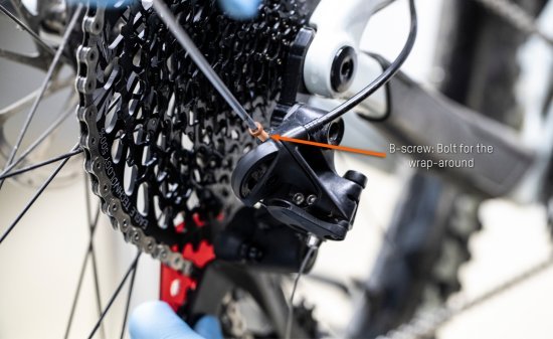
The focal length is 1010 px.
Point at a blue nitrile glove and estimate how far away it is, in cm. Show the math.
Position in the image: (169, 324)
Opposite edges: (130, 319), (221, 332)
Size in pixels = √((221 - 130)² + (332 - 319)²) = 92 px
Real size ≈ 4.3 cm
Distance from the camera = focal length × real size / size in pixels = 1010 × 4.3 / 92 = 47.2 cm
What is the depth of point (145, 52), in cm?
40.7
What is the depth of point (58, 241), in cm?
58.2
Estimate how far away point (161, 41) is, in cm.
41.2
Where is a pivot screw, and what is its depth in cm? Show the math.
Position in the image: (343, 68)
Opposite edges: (338, 92), (348, 46)
Size in pixels = √((348 - 338)² + (92 - 46)²) = 47 px
Real size ≈ 2.1 cm
Distance from the camera = focal length × real size / size in pixels = 1010 × 2.1 / 47 = 45.1 cm
